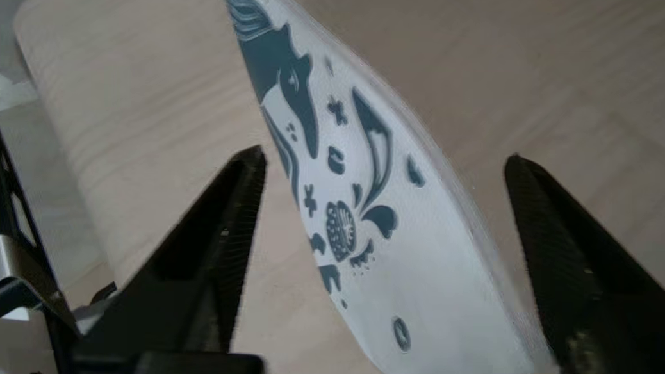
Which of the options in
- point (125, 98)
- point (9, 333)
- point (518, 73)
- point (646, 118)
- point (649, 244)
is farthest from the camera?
point (9, 333)

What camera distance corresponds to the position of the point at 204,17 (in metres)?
0.279

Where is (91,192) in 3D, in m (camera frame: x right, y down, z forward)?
(-0.140, 0.003, 0.247)

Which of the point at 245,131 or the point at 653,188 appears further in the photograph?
the point at 245,131

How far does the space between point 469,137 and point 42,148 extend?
1459 millimetres

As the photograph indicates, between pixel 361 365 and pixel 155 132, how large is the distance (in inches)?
7.00

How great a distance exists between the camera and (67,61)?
29.2 centimetres

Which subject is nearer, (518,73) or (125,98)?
(518,73)

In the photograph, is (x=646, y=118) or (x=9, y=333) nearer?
(x=646, y=118)

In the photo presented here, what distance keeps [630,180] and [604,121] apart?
0.102ft

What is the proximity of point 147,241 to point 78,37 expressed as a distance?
0.584 feet

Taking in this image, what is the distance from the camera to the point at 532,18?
0.722 ft

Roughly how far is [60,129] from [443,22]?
25.5 cm

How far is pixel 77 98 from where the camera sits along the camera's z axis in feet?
0.909

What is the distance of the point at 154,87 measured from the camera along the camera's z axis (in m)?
0.264

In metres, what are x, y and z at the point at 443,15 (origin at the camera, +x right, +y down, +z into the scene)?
(0.065, -0.101, 0.236)

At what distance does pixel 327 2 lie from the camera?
26.2 cm

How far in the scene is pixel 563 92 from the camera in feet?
0.646

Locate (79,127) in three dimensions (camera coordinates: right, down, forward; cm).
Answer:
(-16.1, -3.8, 26.8)

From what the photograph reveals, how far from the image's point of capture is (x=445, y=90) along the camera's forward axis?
215mm

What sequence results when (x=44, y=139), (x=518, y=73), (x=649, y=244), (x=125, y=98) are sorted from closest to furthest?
(x=649, y=244) < (x=518, y=73) < (x=125, y=98) < (x=44, y=139)

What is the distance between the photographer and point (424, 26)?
0.236m

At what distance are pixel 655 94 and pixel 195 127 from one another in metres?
0.240
